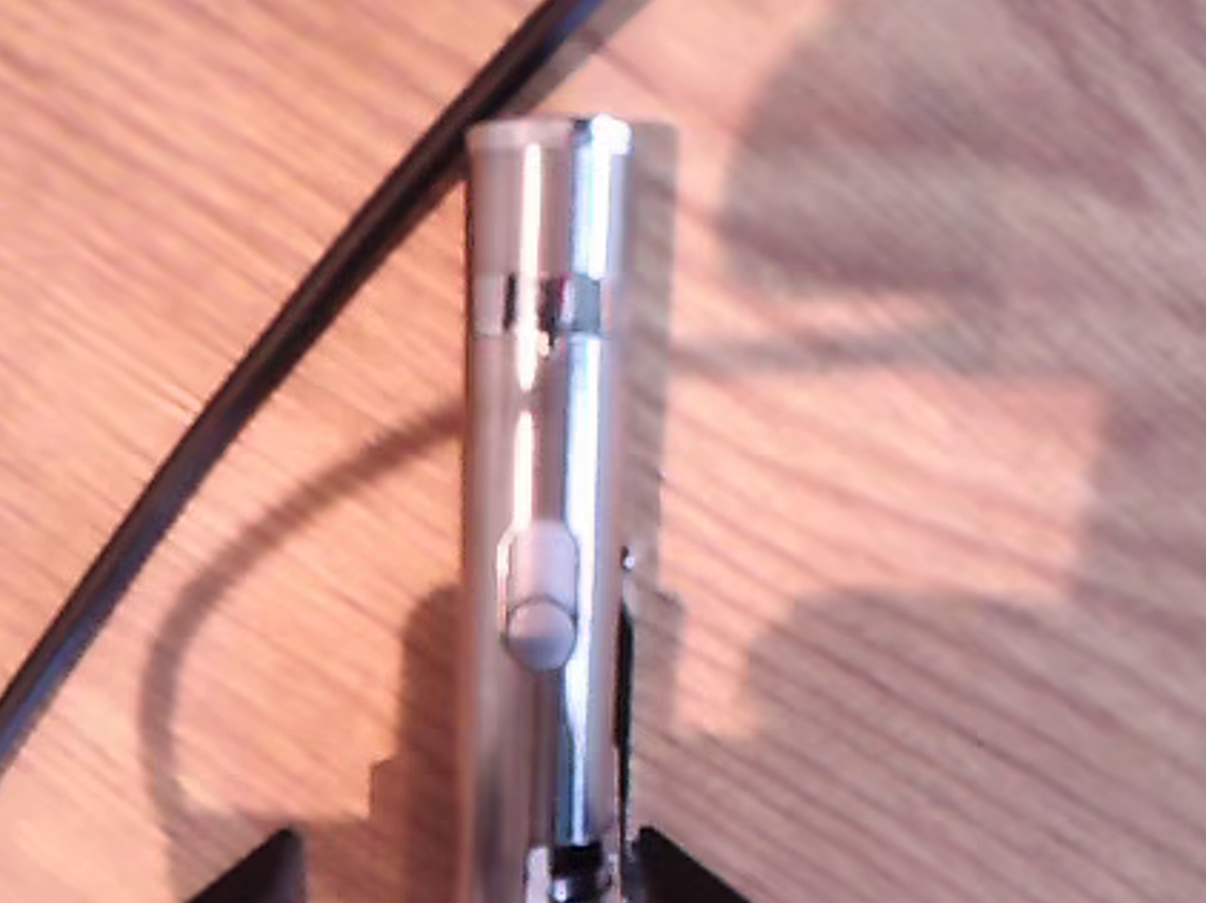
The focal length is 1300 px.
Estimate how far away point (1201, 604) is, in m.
0.132
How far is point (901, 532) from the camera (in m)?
0.135
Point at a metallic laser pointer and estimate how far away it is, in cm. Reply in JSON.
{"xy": [552, 178], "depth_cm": 12.1}
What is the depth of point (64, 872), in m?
0.158
